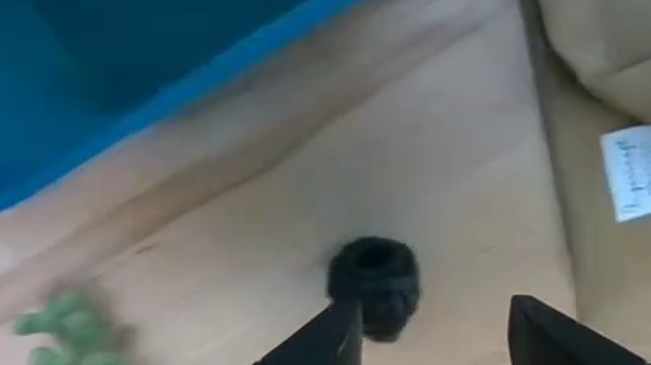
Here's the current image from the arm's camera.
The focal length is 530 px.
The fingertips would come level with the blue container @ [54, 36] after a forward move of 2.4cm.
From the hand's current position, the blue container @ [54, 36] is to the left.
